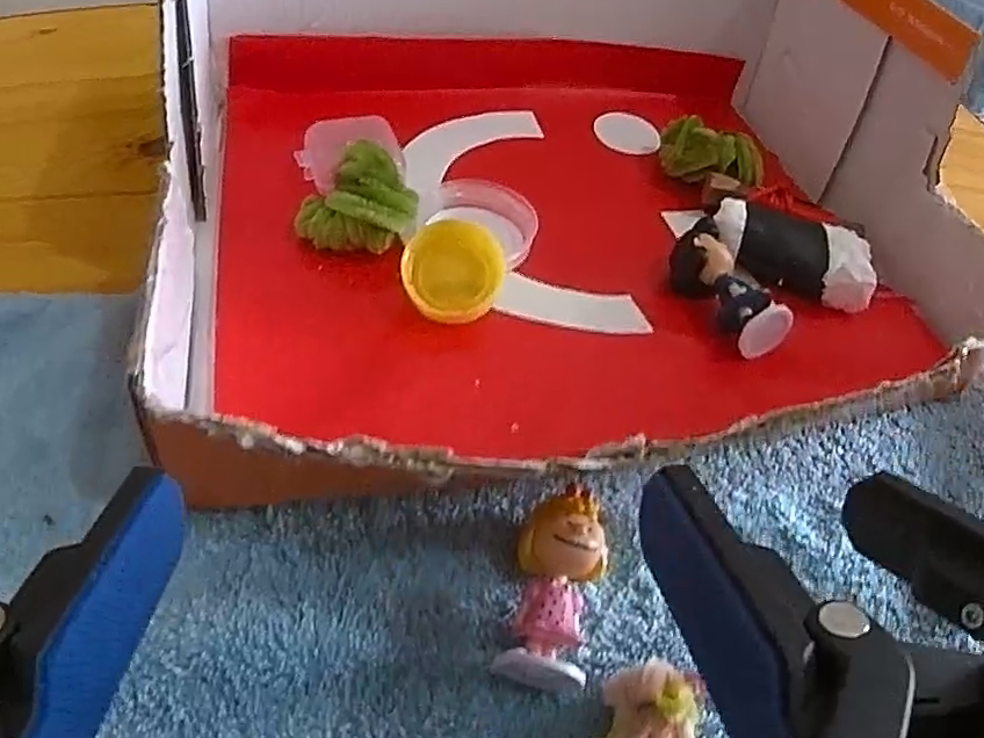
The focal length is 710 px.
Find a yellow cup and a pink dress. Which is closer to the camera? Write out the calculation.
Yellow cup: at (451, 269), depth ≈ 21.3 cm
Pink dress: at (552, 584), depth ≈ 15.1 cm
Comparison: 15.1 < 21.3
Closer: pink dress
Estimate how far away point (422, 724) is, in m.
0.134
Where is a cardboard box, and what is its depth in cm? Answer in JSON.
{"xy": [317, 457], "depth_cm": 13.3}
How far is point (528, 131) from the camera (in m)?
0.306
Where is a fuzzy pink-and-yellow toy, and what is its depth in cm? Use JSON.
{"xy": [646, 735], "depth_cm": 12.3}
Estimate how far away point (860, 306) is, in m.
0.223
